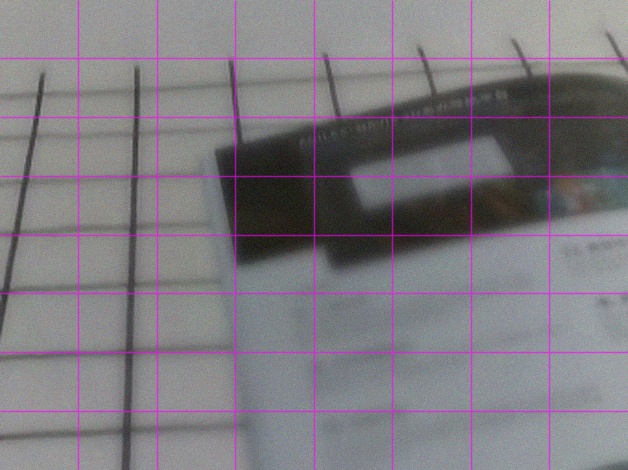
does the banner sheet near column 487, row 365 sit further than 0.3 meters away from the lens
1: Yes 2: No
1
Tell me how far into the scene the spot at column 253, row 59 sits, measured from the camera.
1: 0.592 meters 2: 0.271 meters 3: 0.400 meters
1
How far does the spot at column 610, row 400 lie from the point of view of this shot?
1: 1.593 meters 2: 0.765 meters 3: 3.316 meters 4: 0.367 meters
4
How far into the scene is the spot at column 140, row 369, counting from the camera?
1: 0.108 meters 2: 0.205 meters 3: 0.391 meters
3
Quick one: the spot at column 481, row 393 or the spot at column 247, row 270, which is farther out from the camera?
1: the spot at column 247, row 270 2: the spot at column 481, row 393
1
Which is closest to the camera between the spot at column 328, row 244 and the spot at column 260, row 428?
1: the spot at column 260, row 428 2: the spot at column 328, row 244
1
